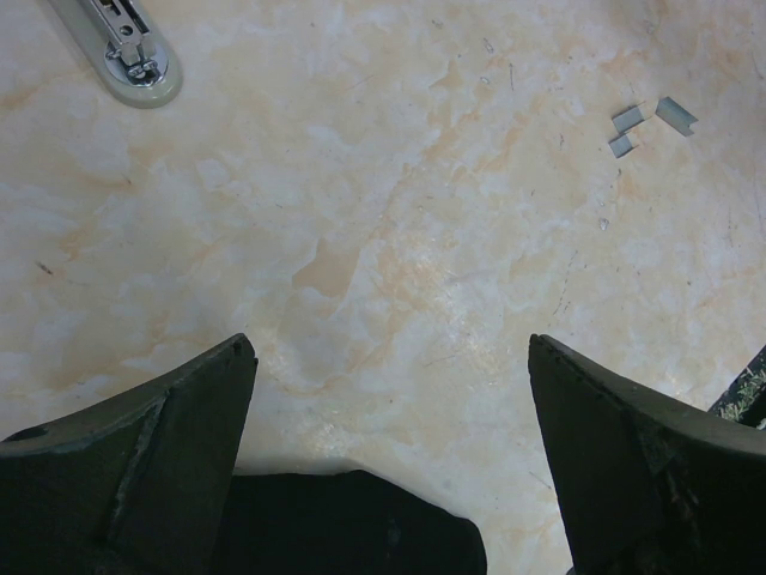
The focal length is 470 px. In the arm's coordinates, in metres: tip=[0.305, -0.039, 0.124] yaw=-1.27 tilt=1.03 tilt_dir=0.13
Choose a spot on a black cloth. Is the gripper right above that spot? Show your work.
Black cloth: pixel (352, 524)
Where the gripper would land: (336, 350)
Error right in the picture ≈ 0.007 m
Error up in the picture ≈ -0.088 m
Picture right, in the arm's axes = (cos(yaw), sin(yaw)) = (cos(-1.27), sin(-1.27)) = (0.296, -0.955)
Picture up, in the arm's axes = (-sin(yaw), cos(yaw)) = (0.955, 0.296)
Move = error right × picture right + error up × picture up = 0.007 × (0.296, -0.955) + (-0.088) × (0.955, 0.296) = (-0.082, -0.033) m
Goal = tip + move = (0.305, -0.039) + (-0.082, -0.033) = (0.223, -0.072) m
Length of the move = √((-0.082)² + (-0.033)²) = 0.088 m
Lined up (within 0.02 m)? 0.088 ≥ 0.02, so no
